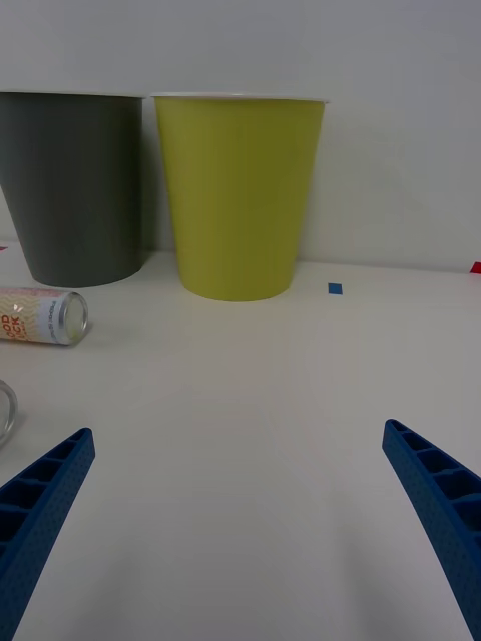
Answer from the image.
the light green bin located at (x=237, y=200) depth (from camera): 432 mm
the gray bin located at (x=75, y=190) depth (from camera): 457 mm
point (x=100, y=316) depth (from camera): 455 mm
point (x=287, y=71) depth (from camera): 517 mm
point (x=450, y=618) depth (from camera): 192 mm
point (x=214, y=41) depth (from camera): 509 mm
